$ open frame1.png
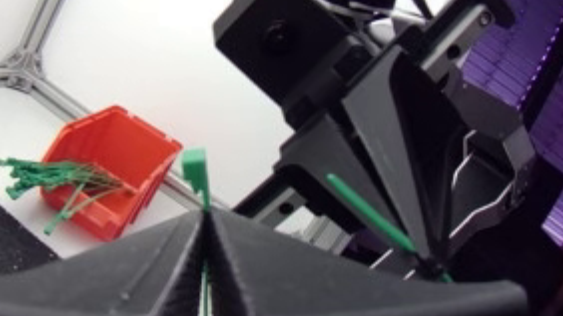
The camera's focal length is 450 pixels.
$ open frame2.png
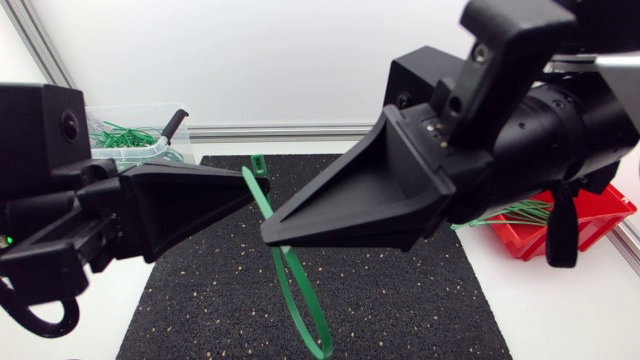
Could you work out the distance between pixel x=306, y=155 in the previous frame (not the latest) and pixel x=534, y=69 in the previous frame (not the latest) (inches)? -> Roughly 104.3 in.
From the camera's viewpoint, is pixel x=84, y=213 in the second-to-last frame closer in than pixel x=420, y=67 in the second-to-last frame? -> Nope
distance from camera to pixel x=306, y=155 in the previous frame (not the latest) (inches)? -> Looks like 6.8 in.
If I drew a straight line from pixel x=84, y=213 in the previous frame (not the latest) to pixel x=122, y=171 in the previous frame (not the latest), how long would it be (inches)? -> I get 8.3 in.
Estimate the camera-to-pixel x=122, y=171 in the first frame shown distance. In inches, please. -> Roughly 30.1 in from the viewpoint.
